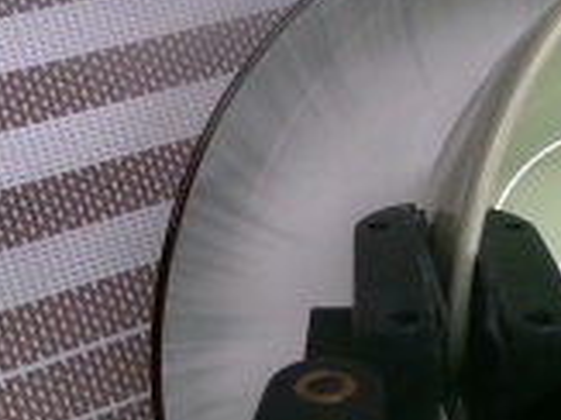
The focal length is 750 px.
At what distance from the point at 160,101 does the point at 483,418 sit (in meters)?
0.104

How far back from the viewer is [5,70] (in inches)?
6.21

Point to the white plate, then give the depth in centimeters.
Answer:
(325,160), 15.4 centimeters

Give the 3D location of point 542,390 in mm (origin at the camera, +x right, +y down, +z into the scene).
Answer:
(27, 19, 74)

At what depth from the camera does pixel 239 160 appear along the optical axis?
135mm

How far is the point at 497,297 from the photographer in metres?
0.083

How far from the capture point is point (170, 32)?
6.46 inches

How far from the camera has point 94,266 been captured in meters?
0.155

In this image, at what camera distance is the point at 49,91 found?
159 mm

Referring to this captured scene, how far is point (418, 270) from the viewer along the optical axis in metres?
0.090

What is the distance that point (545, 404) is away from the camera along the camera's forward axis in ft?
0.245

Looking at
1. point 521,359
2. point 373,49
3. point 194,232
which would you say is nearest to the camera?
point 521,359

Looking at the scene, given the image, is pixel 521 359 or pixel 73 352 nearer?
pixel 521 359

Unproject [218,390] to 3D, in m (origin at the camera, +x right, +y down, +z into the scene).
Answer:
(-0.011, 0.032, 0.134)

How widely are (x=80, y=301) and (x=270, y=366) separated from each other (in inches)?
1.57

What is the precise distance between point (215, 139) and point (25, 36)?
0.055 meters

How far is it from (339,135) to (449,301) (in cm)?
7.0

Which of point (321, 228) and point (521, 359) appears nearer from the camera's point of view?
point (521, 359)
